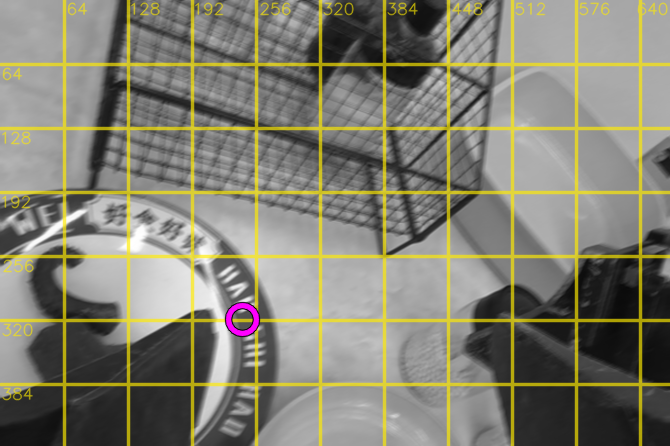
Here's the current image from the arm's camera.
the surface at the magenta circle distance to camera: 32.3 centimetres
